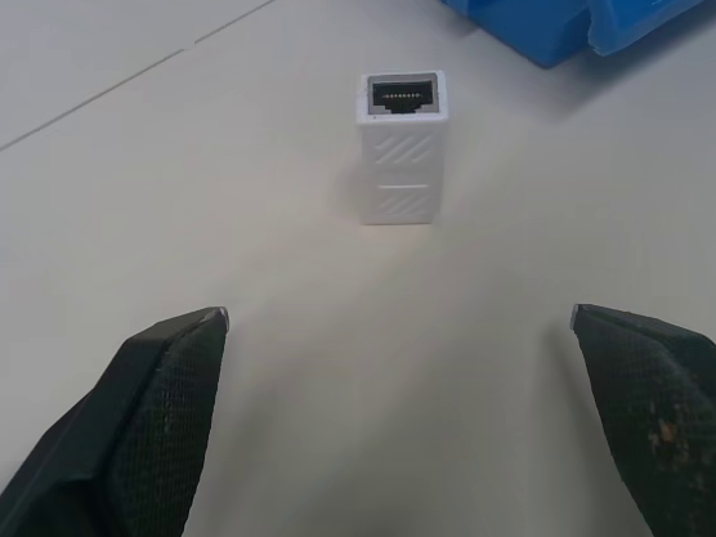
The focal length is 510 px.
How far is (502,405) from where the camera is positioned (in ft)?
0.350

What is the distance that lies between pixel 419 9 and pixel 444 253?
111mm

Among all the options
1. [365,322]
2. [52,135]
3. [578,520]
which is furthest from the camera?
[52,135]

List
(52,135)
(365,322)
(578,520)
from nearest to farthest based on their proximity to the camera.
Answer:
(578,520) < (365,322) < (52,135)

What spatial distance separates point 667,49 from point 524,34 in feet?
0.166

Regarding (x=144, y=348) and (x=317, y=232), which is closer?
(x=144, y=348)

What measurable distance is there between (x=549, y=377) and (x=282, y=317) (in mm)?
62

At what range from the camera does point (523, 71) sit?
6.55 inches

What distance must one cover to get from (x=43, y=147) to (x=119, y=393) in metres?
0.134

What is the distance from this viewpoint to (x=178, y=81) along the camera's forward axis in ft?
0.582

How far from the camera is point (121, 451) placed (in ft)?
0.190

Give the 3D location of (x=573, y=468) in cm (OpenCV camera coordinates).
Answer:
(4.2, 3.9, 9.8)

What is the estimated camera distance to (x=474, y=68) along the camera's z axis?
16.9 cm

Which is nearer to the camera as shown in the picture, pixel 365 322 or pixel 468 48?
pixel 365 322

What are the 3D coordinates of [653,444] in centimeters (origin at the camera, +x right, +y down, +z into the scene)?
(4.3, 2.6, 7.2)

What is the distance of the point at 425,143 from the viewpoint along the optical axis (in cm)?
11.4

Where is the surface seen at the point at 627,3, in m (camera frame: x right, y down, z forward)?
(0.068, -0.068, 0.128)

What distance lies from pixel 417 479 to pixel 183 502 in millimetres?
46

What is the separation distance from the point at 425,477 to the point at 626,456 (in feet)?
0.124

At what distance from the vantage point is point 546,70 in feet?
0.544

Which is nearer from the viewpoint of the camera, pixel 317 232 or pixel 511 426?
pixel 511 426

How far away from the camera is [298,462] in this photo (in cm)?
10.1

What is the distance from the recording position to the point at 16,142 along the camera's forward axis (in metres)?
0.168
